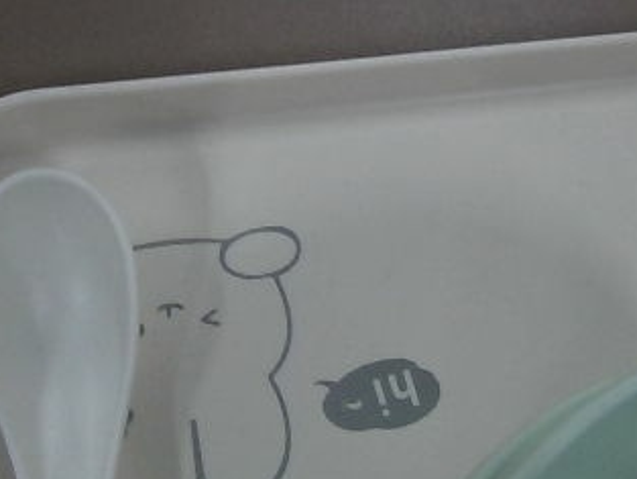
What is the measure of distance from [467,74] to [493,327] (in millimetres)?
63

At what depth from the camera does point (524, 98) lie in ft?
0.793

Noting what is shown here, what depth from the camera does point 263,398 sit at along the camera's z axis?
0.726 ft

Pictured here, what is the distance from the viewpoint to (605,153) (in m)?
0.242

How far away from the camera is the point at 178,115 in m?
0.227

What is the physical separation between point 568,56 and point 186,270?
11.0 centimetres

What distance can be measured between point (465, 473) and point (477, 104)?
0.091 meters

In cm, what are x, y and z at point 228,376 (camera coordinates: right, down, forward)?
(-2.1, 3.2, 22.1)

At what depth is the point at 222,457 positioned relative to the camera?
0.715ft

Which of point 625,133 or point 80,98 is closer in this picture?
point 80,98

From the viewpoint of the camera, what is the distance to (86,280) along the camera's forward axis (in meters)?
0.208

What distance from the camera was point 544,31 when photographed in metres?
0.247

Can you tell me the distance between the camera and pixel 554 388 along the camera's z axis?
0.231 metres

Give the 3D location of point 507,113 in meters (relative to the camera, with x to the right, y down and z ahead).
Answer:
(0.048, -0.032, 0.241)

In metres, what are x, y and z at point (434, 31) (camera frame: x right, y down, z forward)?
(0.030, -0.054, 0.243)

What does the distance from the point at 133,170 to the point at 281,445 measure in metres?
0.074

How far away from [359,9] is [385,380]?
0.308ft

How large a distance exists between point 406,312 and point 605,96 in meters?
0.078

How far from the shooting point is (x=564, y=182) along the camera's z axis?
0.240 meters

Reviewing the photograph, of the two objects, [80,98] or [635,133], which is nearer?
[80,98]
